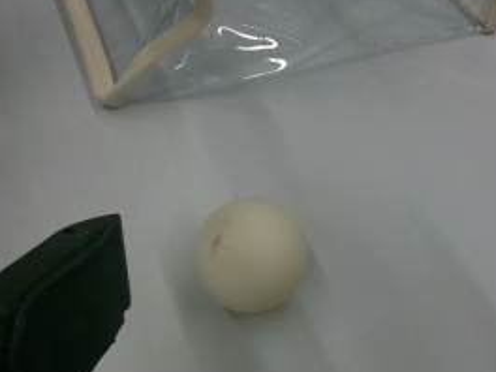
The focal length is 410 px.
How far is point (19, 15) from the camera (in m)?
0.222
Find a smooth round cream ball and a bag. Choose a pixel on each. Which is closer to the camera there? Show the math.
Smooth round cream ball: at (250, 239), depth ~ 12.7 cm
Bag: at (179, 38), depth ~ 17.6 cm
Compare the depths: 12.7 < 17.6
Closer: smooth round cream ball
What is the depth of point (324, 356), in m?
0.148
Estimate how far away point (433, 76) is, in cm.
23.5
